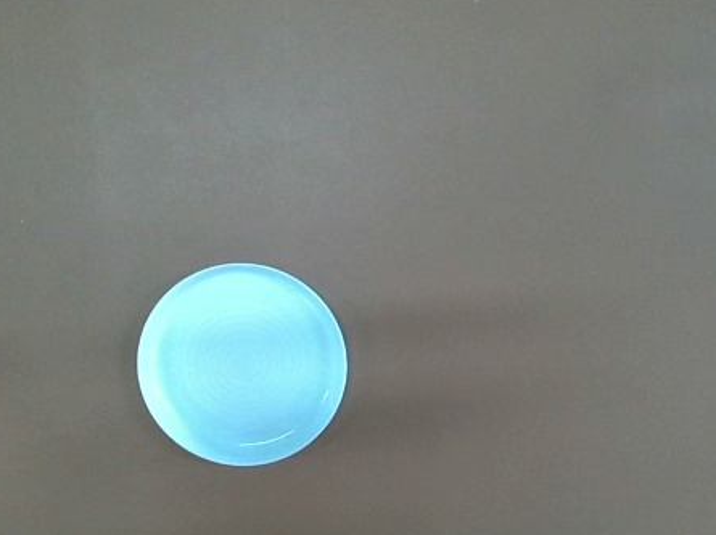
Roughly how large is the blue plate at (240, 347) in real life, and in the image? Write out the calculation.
Real size ~ 18.6 cm
Edges: (137, 364), (346, 364)
Size in pixels = 346 - 137 = 209 px
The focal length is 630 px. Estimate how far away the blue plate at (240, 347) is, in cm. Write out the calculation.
Distance = focal length * real size / size in pixels = 630 * 18.6 / 209 = 56.1 cm
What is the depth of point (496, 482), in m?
0.605
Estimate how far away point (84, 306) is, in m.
0.554
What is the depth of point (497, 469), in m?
0.603
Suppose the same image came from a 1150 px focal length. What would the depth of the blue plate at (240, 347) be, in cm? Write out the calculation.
Distance = focal length * real size / size in pixels = 1150 * 18.6 / 209 = 102.3 cm
